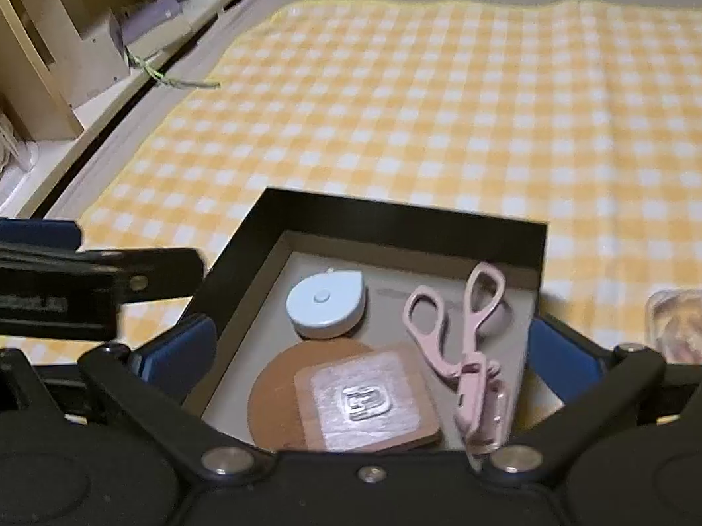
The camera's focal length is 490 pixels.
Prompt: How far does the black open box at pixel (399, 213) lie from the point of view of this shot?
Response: 12.6 in

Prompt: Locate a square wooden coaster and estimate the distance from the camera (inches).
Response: (369, 400), 10.4 in

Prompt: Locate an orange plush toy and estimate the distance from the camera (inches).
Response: orange plush toy not visible

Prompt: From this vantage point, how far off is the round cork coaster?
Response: 11.5 in

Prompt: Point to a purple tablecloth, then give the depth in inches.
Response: no purple tablecloth in view

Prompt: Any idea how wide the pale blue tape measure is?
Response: 2.2 in

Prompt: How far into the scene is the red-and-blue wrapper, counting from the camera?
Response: not visible

